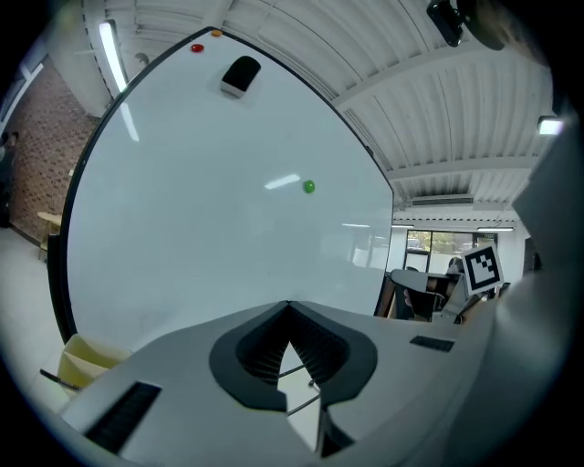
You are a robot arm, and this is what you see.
Question: Please give distance of the green magnet at 309,187 from the spot at 381,131. (Unit: inches) Just the number.
Answer: 83.4

Question: Based on this photo, what's the distance between the spot at 319,143 and the spot at 193,218 (inches)? Just the number.
Answer: 14.0

Question: I'd like the distance from the camera to the green magnet at 309,187. (Unit: inches) Just the number.
Answer: 12.6

